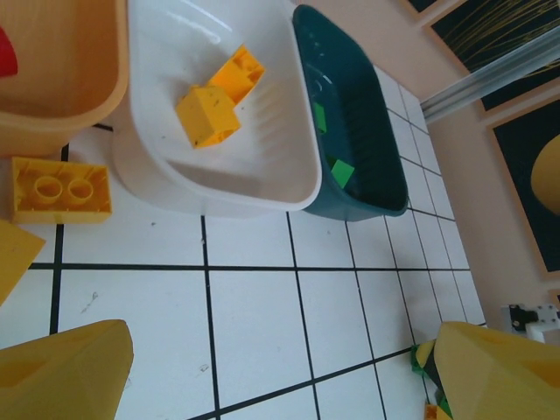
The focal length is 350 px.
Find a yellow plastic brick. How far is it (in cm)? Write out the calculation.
Pixel: (53, 192)
Endpoints: (60, 223), (62, 162)
Apparent size = √((62 - 60)² + (223 - 162)²) = 61 px
Real size ≈ 3.5 cm
Depth = focal length · real size / apparent size = 350 · 3.5 / 61 = 20.1 cm
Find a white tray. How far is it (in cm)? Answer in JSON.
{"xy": [265, 170], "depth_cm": 33.3}
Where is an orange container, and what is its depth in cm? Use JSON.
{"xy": [68, 83], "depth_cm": 23.1}
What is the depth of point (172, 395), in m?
0.218
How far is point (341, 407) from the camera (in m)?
0.316
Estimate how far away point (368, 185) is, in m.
0.442
